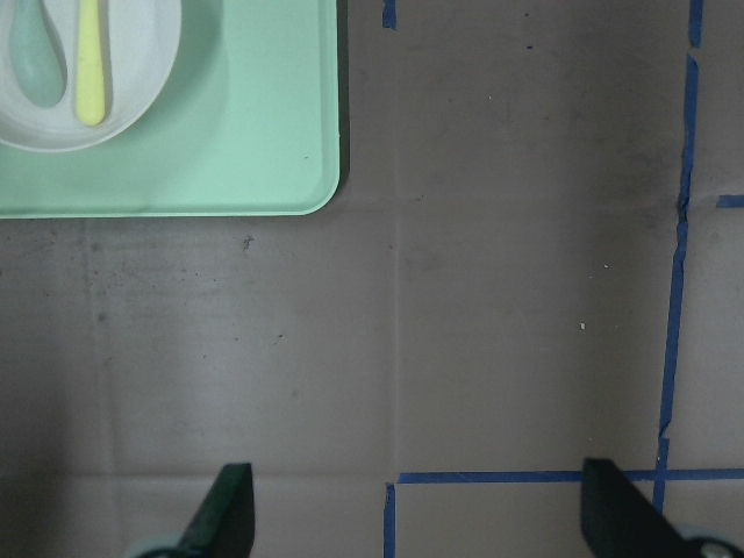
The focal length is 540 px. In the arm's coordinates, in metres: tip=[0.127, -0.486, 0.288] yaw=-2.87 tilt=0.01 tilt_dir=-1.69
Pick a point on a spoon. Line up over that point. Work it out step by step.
Spoon: at (37, 64)
Going straight down, the gripper lands at: (390, 318)
Offset right in the image ≈ -0.266 m
Offset up in the image ≈ 0.205 m
Image right, in the arm's axes = (cos(yaw), sin(yaw)) = (cos(-2.87), sin(-2.87)) = (-0.963, -0.268)
Image up, in the arm's axes = (-sin(yaw), cos(yaw)) = (0.268, -0.963)
Move = offset right · image right + offset up · image up = -0.266 · (-0.963, -0.268) + 0.205 · (0.268, -0.963) = (0.311, -0.126) m
New position = tip + move = (0.127, -0.486) + (0.311, -0.126) = (0.438, -0.612) m
Length of the move = √(0.311² + (-0.126)²) = 0.336 m
Already lined up (within 0.02 m)? 0.336 ≥ 0.02, so no
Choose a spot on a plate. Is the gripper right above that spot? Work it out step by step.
Plate: at (143, 28)
Going straight down, the gripper lands at: (390, 318)
Offset right in the image ≈ -0.182 m
Offset up in the image ≈ 0.229 m
Image right, in the arm's axes = (cos(yaw), sin(yaw)) = (cos(-2.87), sin(-2.87)) = (-0.963, -0.268)
Image up, in the arm's axes = (-sin(yaw), cos(yaw)) = (0.268, -0.963)
Move = offset right · image right + offset up · image up = -0.182 · (-0.963, -0.268) + 0.229 · (0.268, -0.963) = (0.237, -0.172) m
New position = tip + move = (0.127, -0.486) + (0.237, -0.172) = (0.364, -0.658) m
Length of the move = √(0.237² + (-0.172)²) = 0.293 m
Lined up (within 0.02 m)? 0.293 ≥ 0.02, so no
